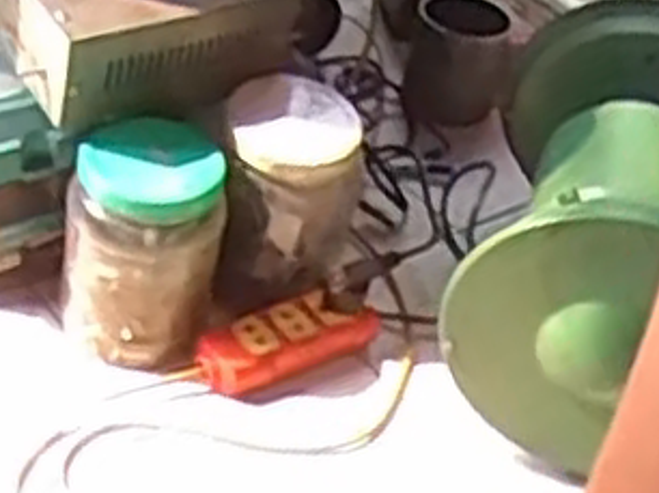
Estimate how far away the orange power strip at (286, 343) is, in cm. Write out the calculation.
Edge pixels: (197, 377), (372, 308)
True size ≈ 15.4 cm
Apparent size = √((372 - 197)² + (377 - 308)²) = 188 px
Focal length ≈ 1420 px
Distance from the camera = focal length · true size / apparent size = 1420 · 15.4 / 188 = 116.3 cm
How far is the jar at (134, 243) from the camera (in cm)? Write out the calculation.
Edge pixels: (151, 117), (137, 370)
True size ≈ 20.2 cm
Apparent size = √((151 - 137)² + (370 - 117)²) = 253 px
Distance from the camera = focal length · true size / apparent size = 1420 · 20.2 / 253 = 113.4 cm
